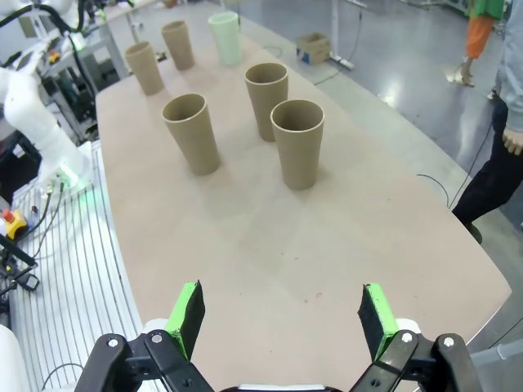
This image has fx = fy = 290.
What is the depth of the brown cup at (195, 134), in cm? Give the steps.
Physical size ≈ 7.1 cm
Endpoints: (175, 139), (212, 130)
Apparent size = sqrt((212 - 175)^2 + (139 - 130)^2) = 38 px
Distance = focal length * physical size / apparent size = 290 * 7.1 / 38 = 54.2 cm
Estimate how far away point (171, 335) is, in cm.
9.6
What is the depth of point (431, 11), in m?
3.230
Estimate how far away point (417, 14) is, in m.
3.121
